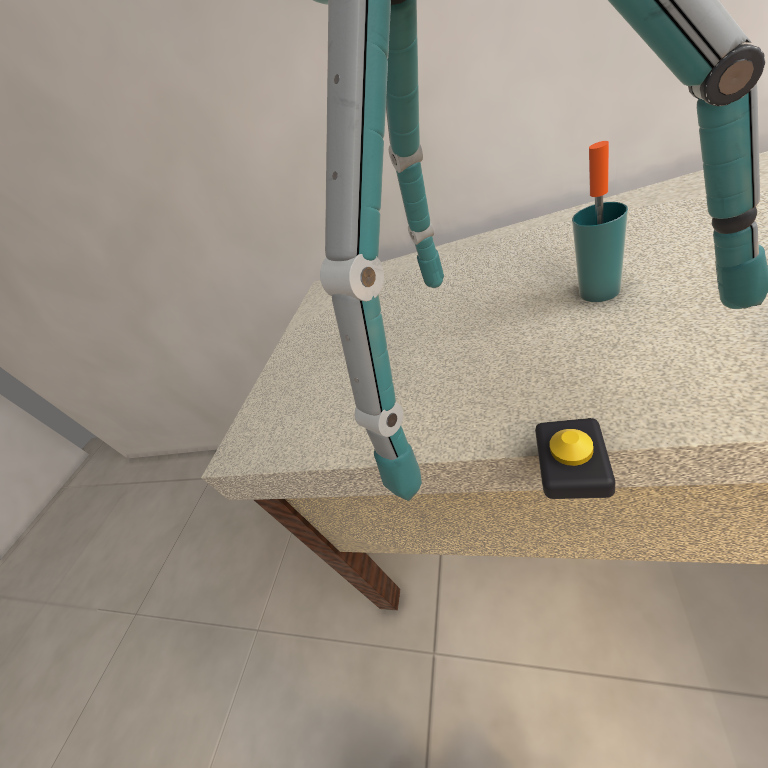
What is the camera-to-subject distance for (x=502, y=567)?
1.10 meters

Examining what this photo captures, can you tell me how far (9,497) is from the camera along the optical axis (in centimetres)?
211.3

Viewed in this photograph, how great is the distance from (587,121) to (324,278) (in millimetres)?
938

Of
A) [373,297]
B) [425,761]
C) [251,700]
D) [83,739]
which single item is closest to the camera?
[373,297]

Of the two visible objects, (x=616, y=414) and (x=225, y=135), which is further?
(x=225, y=135)

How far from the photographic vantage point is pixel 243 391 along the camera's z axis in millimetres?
1618

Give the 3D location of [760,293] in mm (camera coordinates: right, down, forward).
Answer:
(157, -38, 157)

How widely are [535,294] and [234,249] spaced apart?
88.7 centimetres

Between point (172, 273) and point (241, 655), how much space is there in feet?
4.10

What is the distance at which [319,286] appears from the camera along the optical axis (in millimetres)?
1052

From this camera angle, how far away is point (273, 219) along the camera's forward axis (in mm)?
1040

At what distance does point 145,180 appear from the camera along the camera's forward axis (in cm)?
102.3

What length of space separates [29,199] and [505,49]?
1358mm

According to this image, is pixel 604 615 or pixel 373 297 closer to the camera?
pixel 373 297

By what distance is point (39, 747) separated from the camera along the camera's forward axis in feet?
4.04

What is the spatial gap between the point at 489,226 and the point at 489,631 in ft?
3.48

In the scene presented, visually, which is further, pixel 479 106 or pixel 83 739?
pixel 83 739

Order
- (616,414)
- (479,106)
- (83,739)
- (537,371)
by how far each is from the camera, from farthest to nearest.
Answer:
(83,739) → (479,106) → (537,371) → (616,414)

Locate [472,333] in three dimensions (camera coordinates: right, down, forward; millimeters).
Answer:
(154, -88, 655)

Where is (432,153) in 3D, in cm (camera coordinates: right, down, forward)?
(11.1, -52.7, 86.1)

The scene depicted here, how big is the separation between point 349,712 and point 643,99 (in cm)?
156.0

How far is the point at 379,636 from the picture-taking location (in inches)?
42.99

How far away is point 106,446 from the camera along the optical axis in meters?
2.50
